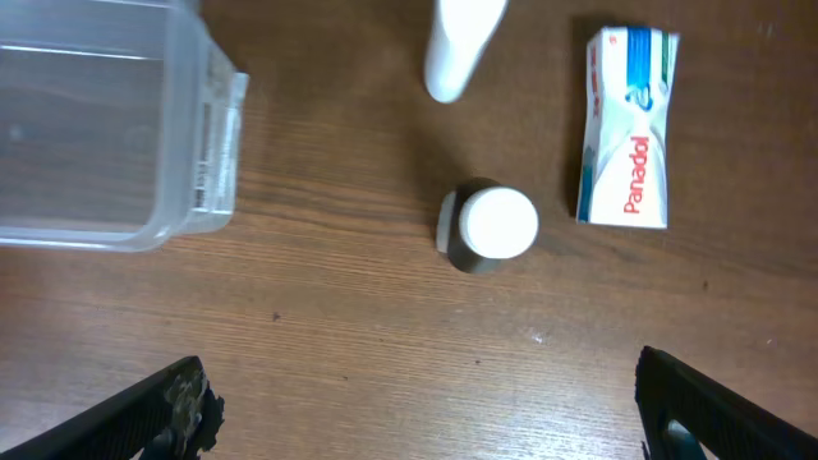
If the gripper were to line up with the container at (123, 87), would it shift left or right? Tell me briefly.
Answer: Measured against the claw, the container at (123, 87) lies left.
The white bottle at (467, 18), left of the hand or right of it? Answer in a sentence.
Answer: In the photo, the white bottle at (467, 18) is found to the right of the gripper.
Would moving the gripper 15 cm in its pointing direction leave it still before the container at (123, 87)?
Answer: yes
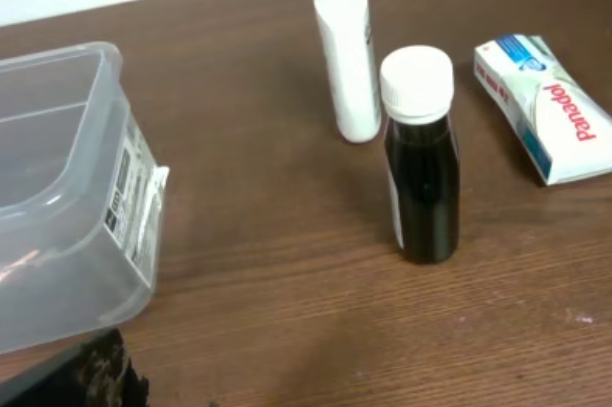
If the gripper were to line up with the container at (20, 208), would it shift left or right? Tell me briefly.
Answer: Measured against the claw, the container at (20, 208) lies left.
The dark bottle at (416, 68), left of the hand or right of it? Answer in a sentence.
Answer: In the photo, the dark bottle is found to the right of the gripper.
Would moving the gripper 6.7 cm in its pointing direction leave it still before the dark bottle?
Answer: yes
